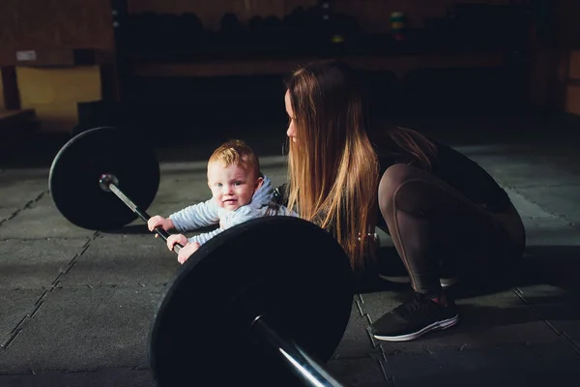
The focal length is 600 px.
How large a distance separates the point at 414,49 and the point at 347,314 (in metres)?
4.43

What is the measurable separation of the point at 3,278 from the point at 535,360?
4.63ft

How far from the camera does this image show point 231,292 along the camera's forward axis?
3.09ft

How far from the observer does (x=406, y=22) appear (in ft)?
17.8

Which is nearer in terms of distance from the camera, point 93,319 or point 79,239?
point 93,319

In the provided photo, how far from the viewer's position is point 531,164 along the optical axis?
10.4 ft

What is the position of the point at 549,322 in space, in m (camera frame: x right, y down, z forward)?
(0.59, 0.29, 1.37)

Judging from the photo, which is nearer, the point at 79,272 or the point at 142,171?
the point at 79,272

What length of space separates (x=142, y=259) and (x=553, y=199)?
5.37 ft

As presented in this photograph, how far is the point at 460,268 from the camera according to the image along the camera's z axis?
1.60 metres

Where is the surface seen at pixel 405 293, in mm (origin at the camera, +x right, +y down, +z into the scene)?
(300, 260, 1569)

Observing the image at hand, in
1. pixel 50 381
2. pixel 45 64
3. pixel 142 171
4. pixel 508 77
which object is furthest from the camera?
pixel 508 77

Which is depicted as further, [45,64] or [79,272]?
[45,64]

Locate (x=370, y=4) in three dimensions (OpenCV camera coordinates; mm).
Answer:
(739, -1730, 5531)

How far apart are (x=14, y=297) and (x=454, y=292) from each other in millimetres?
1152

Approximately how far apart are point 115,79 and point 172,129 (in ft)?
2.72

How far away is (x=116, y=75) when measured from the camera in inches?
198

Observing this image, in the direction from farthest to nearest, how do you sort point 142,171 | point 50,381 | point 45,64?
point 45,64
point 142,171
point 50,381

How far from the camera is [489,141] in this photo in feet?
12.7

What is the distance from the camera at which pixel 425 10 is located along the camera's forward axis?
5.59 meters

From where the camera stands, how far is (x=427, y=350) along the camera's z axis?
126cm

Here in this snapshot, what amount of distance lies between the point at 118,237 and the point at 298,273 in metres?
1.25

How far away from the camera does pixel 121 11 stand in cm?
496
